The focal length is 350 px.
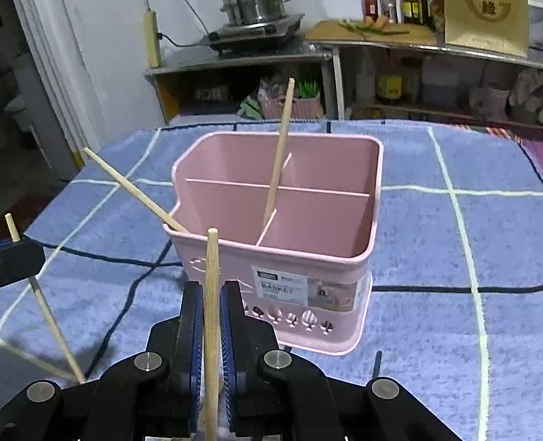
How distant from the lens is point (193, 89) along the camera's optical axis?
1.41 m

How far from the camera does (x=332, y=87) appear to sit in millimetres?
1106

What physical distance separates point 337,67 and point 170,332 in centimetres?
112.9

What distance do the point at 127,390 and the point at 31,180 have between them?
2702 millimetres

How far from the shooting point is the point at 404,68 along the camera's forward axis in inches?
49.21

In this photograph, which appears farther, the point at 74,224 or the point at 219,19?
the point at 219,19

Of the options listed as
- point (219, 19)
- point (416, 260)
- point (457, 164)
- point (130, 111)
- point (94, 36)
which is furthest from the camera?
point (219, 19)

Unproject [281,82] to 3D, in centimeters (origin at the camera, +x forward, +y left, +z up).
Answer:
(119.9, -5.0, 50.1)

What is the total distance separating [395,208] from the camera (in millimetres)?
385

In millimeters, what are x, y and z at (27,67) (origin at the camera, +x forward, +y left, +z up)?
(1347, 1245, 808)

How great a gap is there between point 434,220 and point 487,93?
3.932 feet

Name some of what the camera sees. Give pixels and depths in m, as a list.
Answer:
- basket (278, 233): 0.258 m

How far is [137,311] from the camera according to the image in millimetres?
312

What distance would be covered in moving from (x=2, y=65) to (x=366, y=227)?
3.32m

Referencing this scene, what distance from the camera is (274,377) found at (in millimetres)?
75

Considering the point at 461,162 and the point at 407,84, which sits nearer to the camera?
the point at 461,162

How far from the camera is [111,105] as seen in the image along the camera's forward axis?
112.4 cm

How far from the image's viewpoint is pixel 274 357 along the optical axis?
0.08m
